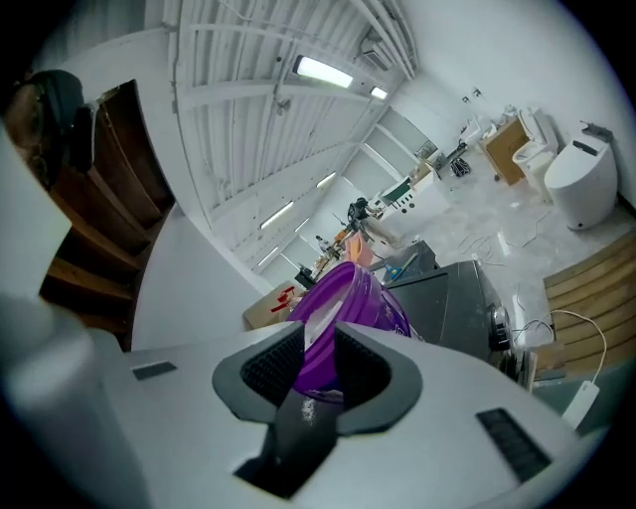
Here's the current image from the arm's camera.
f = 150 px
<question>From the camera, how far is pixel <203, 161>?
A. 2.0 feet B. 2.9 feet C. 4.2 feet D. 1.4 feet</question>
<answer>C</answer>
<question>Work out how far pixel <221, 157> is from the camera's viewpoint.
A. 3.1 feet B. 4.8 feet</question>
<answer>B</answer>
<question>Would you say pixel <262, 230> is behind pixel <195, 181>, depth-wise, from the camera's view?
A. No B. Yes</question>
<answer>B</answer>
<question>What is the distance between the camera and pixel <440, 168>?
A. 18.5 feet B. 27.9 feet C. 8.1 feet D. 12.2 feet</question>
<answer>D</answer>
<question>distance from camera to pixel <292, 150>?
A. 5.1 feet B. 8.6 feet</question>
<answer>B</answer>
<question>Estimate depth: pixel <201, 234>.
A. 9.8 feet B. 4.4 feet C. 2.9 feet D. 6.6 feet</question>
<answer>B</answer>
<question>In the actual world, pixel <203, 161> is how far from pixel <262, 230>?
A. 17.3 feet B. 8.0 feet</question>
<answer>B</answer>
